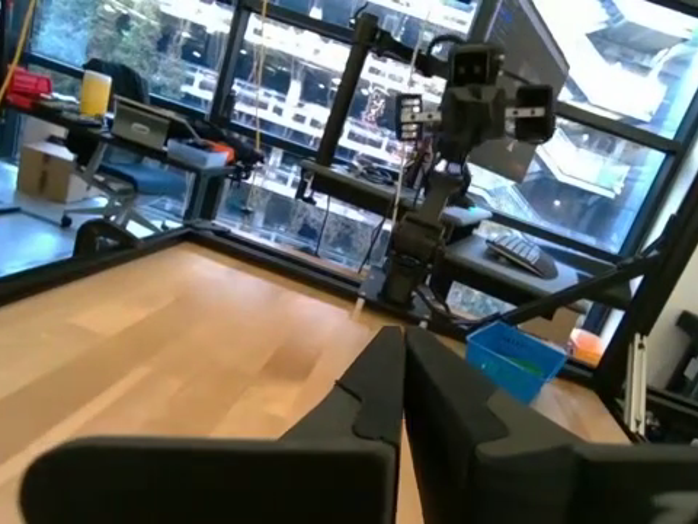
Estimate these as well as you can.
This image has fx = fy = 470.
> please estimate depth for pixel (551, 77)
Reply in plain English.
The camera sees pixel (551, 77) at a depth of 1.28 metres.
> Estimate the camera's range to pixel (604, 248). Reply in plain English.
From the lens, pixel (604, 248) is about 3.41 metres away.
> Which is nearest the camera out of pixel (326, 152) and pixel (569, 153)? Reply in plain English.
Of pixel (326, 152) and pixel (569, 153), the shallower in depth is pixel (326, 152).
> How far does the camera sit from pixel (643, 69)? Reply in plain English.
Measured from the camera, pixel (643, 69) is 3.14 metres away.
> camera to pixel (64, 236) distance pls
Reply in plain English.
Relative to the camera, pixel (64, 236) sits at a depth of 2.85 metres.
